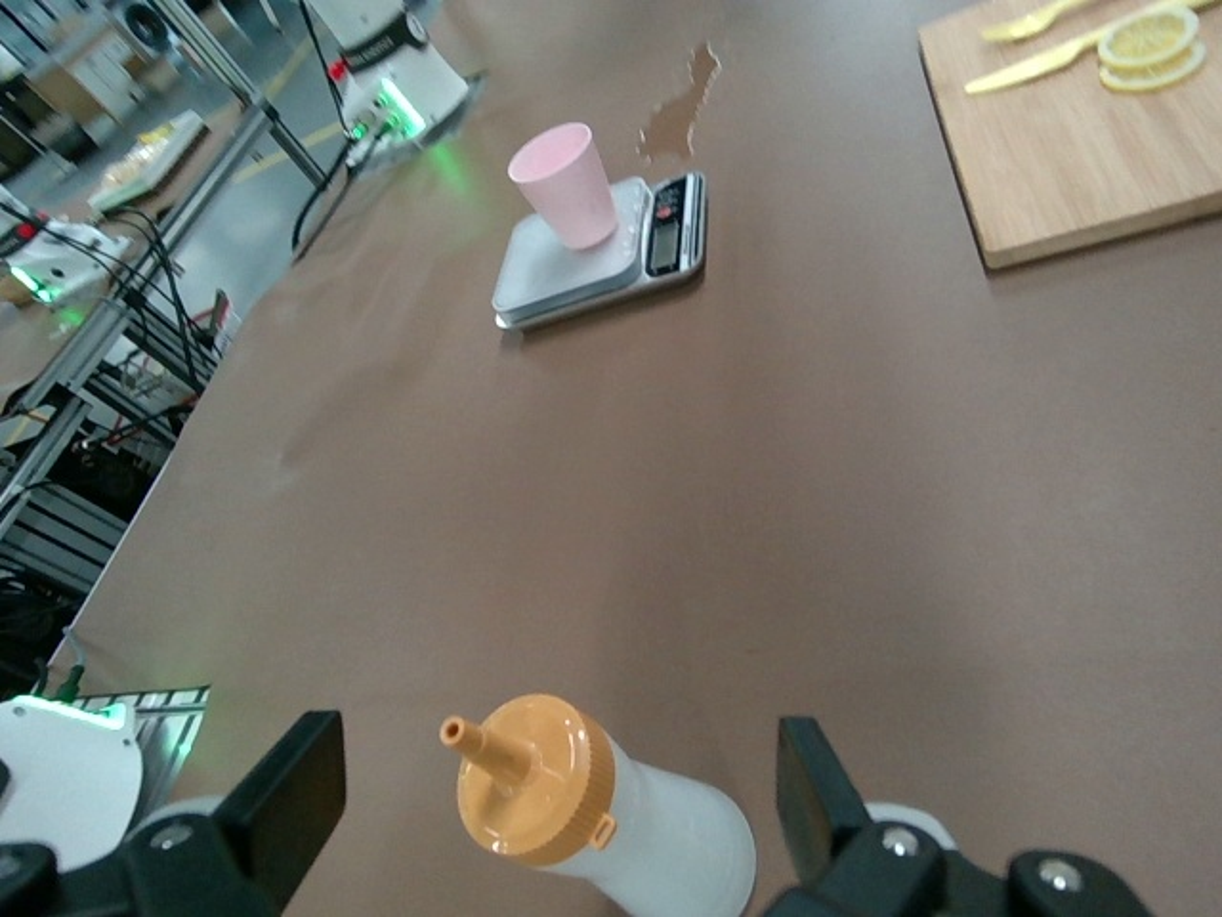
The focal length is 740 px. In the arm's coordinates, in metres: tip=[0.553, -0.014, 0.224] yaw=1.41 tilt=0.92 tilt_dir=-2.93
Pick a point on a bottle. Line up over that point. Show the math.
Bottle: at (554, 797)
Where the gripper would land: (821, 907)
Error right in the image ≈ -0.042 m
Error up in the image ≈ 0.009 m
Image right, in the arm's axes = (cos(yaw), sin(yaw)) = (cos(1.41), sin(1.41)) = (0.160, 0.987)
Image up, in the arm's axes = (-sin(yaw), cos(yaw)) = (-0.987, 0.160)
Move = error right × image right + error up × image up = -0.042 × (0.160, 0.987) + 0.009 × (-0.987, 0.160) = (-0.016, -0.040) m
Goal = tip + move = (0.553, -0.014) + (-0.016, -0.040) = (0.537, -0.054) m
Distance to move = √((-0.016)² + (-0.040)²) = 0.043 m
Lined up to begin with (within 0.02 m)? 0.043 ≥ 0.02, so no
